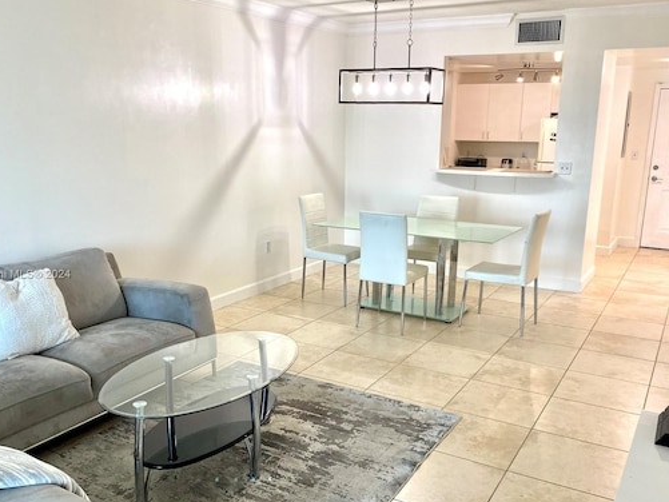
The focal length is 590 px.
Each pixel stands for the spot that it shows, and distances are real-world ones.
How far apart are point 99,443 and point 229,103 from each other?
293 centimetres

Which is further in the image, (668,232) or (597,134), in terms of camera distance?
(668,232)

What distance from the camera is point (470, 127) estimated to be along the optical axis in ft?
25.2

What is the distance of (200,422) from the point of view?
2.62m

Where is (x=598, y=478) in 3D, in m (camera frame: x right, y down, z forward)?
(1.16, 1.00, 2.56)

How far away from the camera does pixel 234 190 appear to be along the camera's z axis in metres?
4.97

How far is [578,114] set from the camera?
522 centimetres

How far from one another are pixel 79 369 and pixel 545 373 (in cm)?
272

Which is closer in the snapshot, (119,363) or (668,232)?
(119,363)

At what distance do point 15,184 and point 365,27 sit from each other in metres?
3.88

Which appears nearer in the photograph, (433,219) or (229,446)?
(229,446)

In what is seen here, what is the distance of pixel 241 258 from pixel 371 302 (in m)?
1.21

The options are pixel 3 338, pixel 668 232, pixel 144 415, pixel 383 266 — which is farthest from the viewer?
pixel 668 232

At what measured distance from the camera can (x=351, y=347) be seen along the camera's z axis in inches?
162

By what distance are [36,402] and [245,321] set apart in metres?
2.22

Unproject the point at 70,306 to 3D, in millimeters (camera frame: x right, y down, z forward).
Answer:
(-1464, 308, 3228)

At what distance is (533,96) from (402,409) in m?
5.27

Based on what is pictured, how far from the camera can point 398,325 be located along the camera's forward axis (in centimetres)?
461

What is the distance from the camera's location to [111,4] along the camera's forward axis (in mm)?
3753

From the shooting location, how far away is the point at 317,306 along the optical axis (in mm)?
5073

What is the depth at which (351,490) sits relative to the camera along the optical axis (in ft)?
8.08

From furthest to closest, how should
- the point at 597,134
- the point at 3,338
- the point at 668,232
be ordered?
the point at 668,232
the point at 597,134
the point at 3,338

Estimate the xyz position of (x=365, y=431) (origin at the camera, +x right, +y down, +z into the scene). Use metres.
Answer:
(0.16, 0.92, 2.95)
